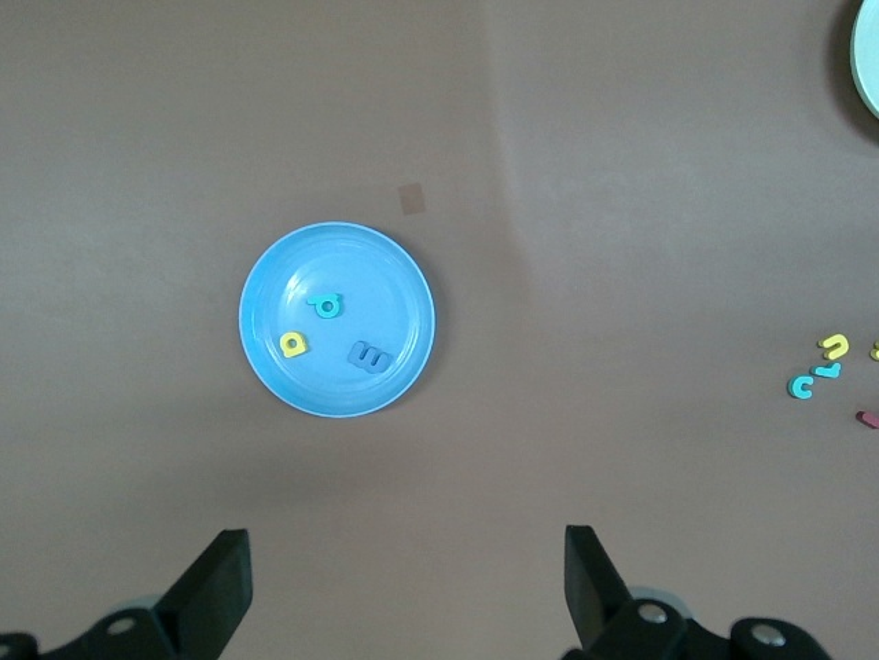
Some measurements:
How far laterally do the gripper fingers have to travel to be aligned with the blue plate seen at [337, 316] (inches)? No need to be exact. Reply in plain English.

4 in to the left to line up with the blue plate seen at [337, 316].

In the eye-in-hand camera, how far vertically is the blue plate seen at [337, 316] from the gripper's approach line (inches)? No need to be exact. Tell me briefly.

2 in up relative to the gripper axis.

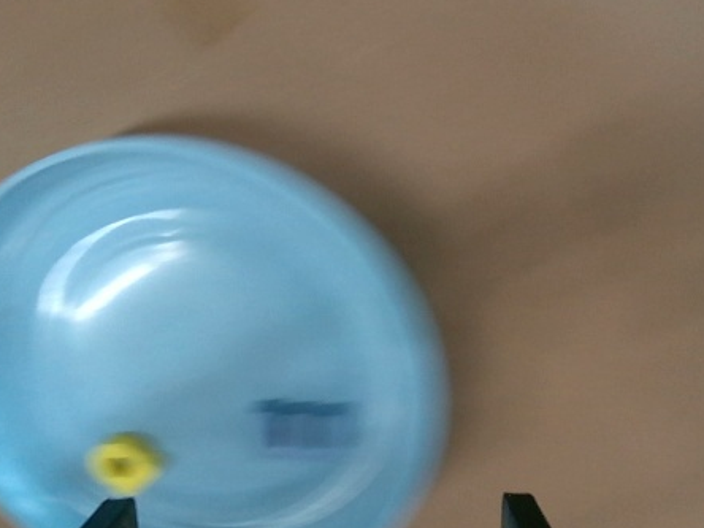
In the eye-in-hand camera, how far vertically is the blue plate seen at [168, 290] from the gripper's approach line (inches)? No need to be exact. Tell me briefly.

2 in up relative to the gripper axis.

